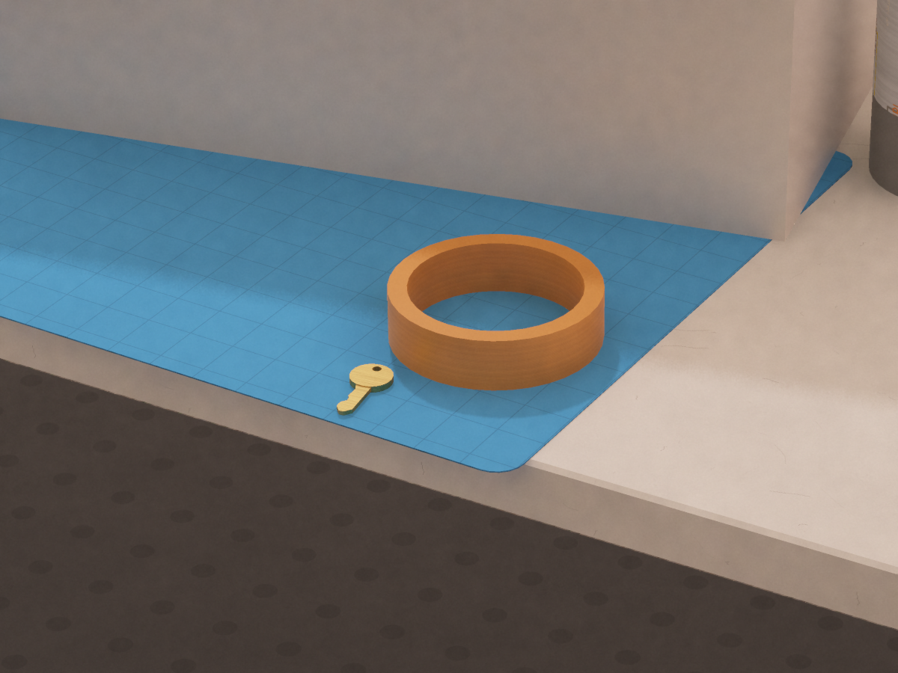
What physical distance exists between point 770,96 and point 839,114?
0.110 metres

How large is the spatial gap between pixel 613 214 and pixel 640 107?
0.058 metres

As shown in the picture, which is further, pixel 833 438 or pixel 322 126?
pixel 322 126

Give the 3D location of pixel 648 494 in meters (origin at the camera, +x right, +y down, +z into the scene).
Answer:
(0.080, 0.063, 1.463)

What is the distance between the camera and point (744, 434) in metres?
1.501

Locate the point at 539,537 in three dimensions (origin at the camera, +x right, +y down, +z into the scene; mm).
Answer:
(63, 140, 2544)

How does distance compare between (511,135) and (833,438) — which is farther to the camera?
(511,135)

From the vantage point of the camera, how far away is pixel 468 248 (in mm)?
1591

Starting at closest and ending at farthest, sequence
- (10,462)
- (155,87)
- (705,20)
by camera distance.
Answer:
(705,20), (155,87), (10,462)

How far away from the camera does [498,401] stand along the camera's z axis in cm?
152.4

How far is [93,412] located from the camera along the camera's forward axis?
8.839ft

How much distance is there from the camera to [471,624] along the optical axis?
8.048 feet

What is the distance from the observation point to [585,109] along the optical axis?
1.642m

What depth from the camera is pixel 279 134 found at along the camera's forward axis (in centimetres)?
170.4

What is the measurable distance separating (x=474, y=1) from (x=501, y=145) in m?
0.071

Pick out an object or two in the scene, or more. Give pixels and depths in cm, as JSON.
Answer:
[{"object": "key", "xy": [365, 385], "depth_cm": 153.0}]

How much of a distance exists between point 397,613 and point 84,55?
823 mm

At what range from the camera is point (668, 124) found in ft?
5.352
